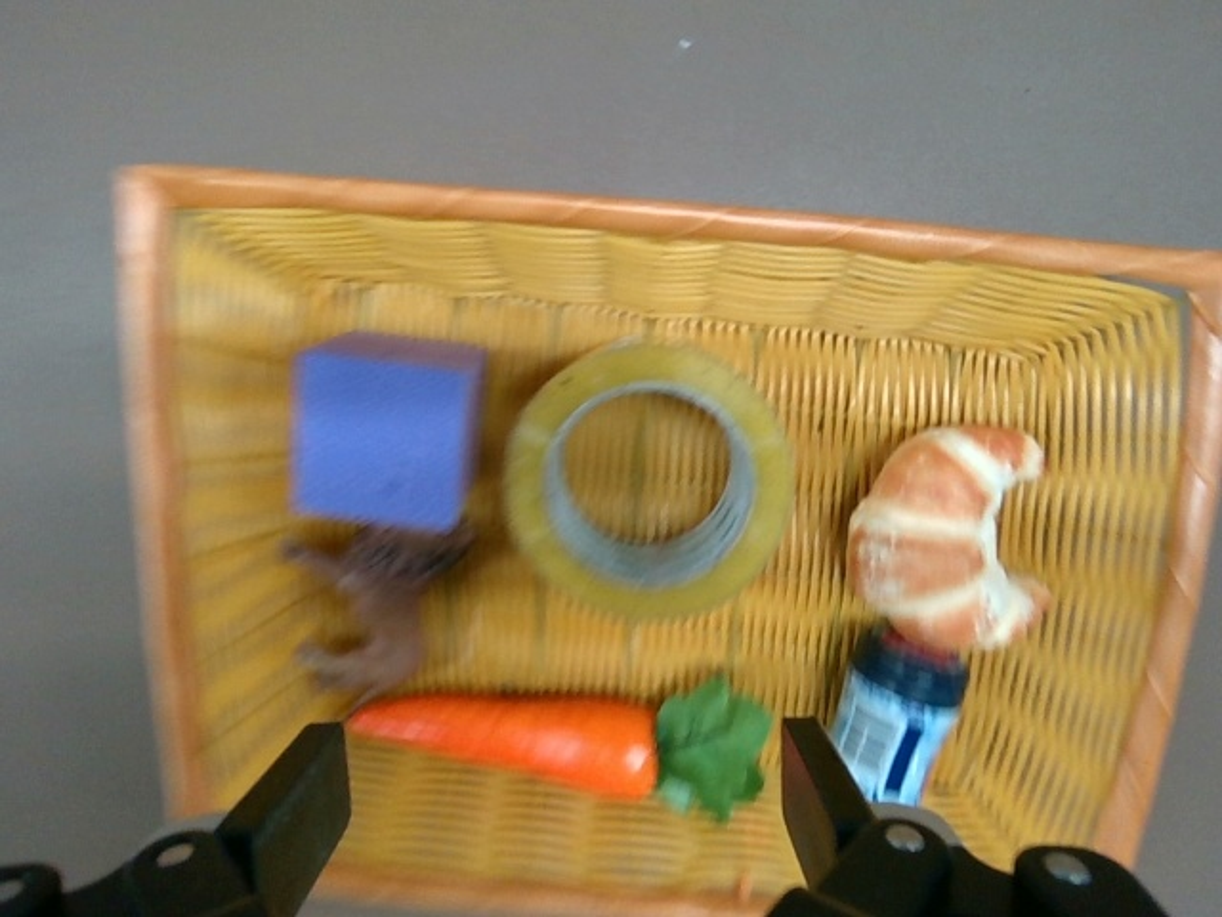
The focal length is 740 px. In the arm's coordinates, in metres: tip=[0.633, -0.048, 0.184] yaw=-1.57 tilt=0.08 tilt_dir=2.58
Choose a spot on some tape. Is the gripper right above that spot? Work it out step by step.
Tape: at (650, 480)
Spot straight below the gripper: (605, 519)
Gap right in the image ≈ 0.020 m
Gap up in the image ≈ 0.018 m
Image right, in the arm's axes = (cos(yaw), sin(yaw)) = (cos(-1.57), sin(-1.57)) = (0.001, -1.000)
Image up, in the arm's axes = (-sin(yaw), cos(yaw)) = (1.000, 0.001)
Move = gap right × image right + gap up × image up = 0.020 × (0.001, -1.000) + 0.018 × (1.000, 0.001) = (0.018, -0.020) m
Goal = tip + move = (0.633, -0.048) + (0.018, -0.020) = (0.651, -0.068) m
Length of the move = √(0.018² + (-0.020)²) = 0.027 m
Lined up (within 0.02 m)? 0.027 ≥ 0.02, so no
